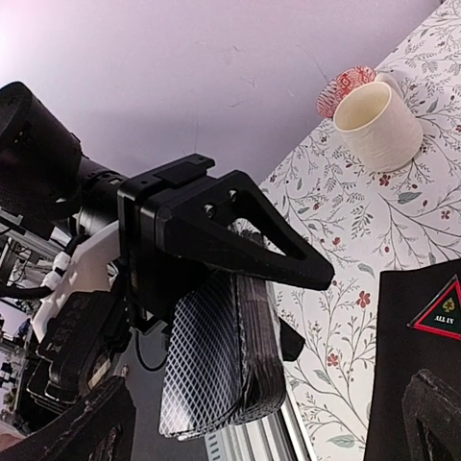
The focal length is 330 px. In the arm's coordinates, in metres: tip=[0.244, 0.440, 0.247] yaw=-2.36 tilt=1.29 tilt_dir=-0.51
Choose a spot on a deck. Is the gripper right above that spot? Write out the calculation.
Deck: pixel (215, 355)
Spot straight below the gripper: (453, 417)
Gap right in the image ~ -0.033 m
Gap up in the image ~ 0.023 m
Image right, in the arm's axes = (cos(yaw), sin(yaw)) = (cos(-2.36), sin(-2.36)) = (-0.710, -0.704)
Image up, in the arm's axes = (-sin(yaw), cos(yaw)) = (0.704, -0.710)
Move = gap right * image right + gap up * image up = -0.033 * (-0.710, -0.704) + 0.023 * (0.704, -0.710) = (0.040, 0.007) m
Target = tip + move = (0.244, 0.440) + (0.040, 0.007) = (0.284, 0.447) m
Length of the move = sqrt(0.040**2 + 0.007**2) = 0.041 m
Lined up (within 0.02 m)? 0.041 >= 0.02, so no
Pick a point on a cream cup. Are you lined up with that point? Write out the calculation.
Cream cup: pixel (376, 120)
Spot straight below the gripper: (453, 417)
Gap right in the image ~ 0.046 m, after correcting for the viewing angle (in raw pixels, the point is left of the landing spot)
Gap up in the image ~ 0.306 m
Image right, in the arm's axes = (cos(yaw), sin(yaw)) = (cos(-2.36), sin(-2.36)) = (-0.710, -0.704)
Image up, in the arm's axes = (-sin(yaw), cos(yaw)) = (0.704, -0.710)
Move = gap right * image right + gap up * image up = 0.046 * (-0.710, -0.704) + 0.306 * (0.704, -0.710) = (0.183, -0.250) m
Target = tip + move = (0.244, 0.440) + (0.183, -0.250) = (0.427, 0.190) m
Length of the move = sqrt(0.183**2 + (-0.250)**2) = 0.310 m
Lined up (within 0.02 m)? 0.310 >= 0.02, so no
